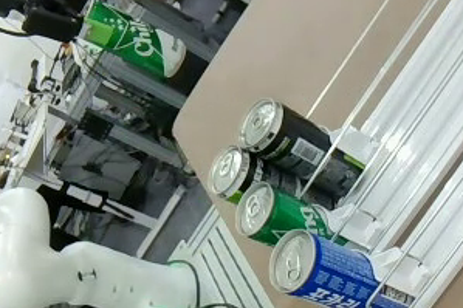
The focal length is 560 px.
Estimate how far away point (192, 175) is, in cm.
289.3
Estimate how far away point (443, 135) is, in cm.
53.9
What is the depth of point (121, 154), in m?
3.447
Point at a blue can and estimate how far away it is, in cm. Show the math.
Position in the image: (315, 270)
Edges: (330, 307), (352, 249)
Span in the image = √((352 − 330)² + (307 − 249)²) = 62 px
Physical span ≈ 5.0 cm
Distance = focal length × physical span / span in the image = 560 × 5.0 / 62 = 45.2 cm
